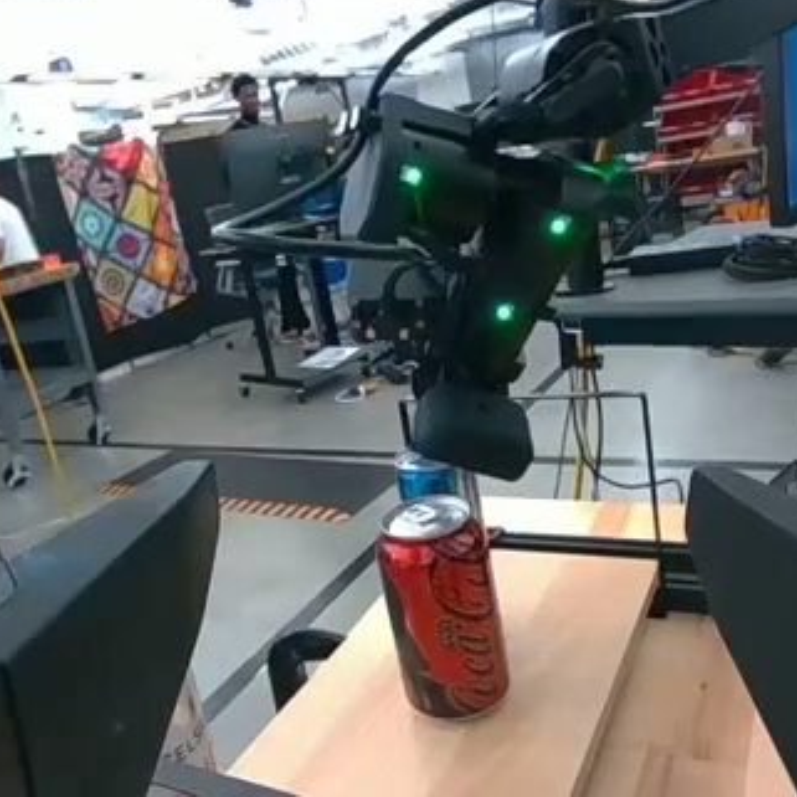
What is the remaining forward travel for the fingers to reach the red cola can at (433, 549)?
about 29.1 cm
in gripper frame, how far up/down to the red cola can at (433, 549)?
down: 20.0 cm
